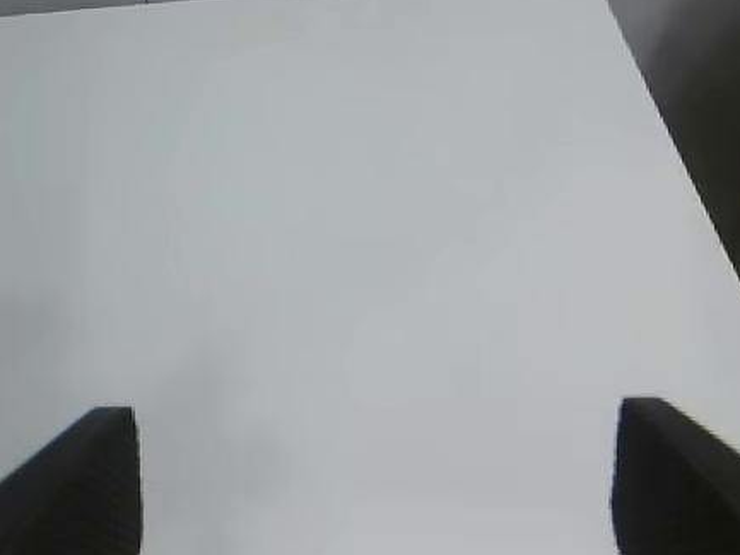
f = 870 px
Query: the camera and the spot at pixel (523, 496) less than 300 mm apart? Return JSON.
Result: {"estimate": false}
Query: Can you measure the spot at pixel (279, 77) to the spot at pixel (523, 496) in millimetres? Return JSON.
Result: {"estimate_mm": 311}
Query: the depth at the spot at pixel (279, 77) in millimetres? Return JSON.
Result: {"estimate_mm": 554}
